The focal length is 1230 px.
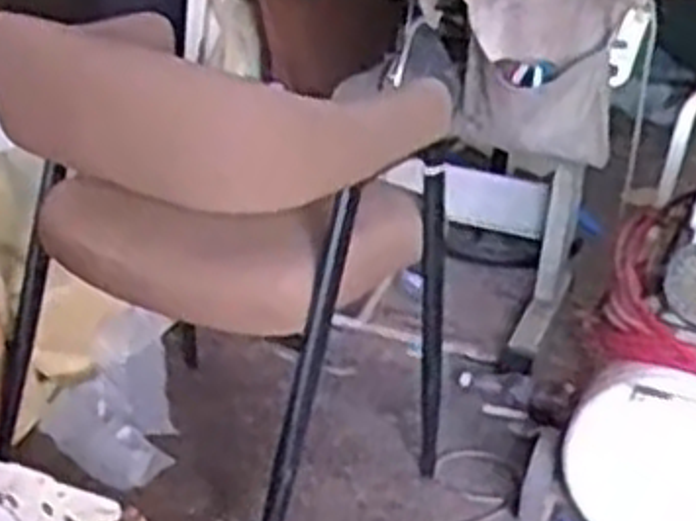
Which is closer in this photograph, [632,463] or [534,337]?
[632,463]

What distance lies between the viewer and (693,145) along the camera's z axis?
211.6 centimetres

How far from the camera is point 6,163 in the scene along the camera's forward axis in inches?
94.87

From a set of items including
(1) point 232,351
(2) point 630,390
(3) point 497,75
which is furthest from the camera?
(1) point 232,351

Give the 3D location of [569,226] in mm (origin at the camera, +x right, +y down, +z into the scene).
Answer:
(431, -67, 2430)

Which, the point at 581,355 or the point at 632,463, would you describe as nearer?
the point at 632,463

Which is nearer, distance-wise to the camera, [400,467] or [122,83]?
[122,83]

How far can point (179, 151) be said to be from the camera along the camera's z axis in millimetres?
2018

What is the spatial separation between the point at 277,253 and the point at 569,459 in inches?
20.54

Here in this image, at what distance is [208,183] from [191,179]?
0.04 metres

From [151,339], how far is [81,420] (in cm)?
32.0

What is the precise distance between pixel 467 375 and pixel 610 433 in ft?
1.91

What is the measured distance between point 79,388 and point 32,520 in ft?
5.16

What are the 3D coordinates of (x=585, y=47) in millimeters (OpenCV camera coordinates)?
(381, -342, 1996)

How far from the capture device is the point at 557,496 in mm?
1881

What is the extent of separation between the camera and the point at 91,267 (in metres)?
1.73

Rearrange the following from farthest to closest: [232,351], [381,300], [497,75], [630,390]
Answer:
[381,300] > [232,351] > [497,75] > [630,390]

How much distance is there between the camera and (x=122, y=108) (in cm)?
187.5

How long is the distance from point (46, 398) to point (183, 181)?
0.44 m

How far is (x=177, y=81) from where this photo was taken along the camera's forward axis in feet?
6.30

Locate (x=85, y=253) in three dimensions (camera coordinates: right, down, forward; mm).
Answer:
(-371, -10, 1725)

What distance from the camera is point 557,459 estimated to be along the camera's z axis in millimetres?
1847

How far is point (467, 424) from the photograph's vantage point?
7.134ft
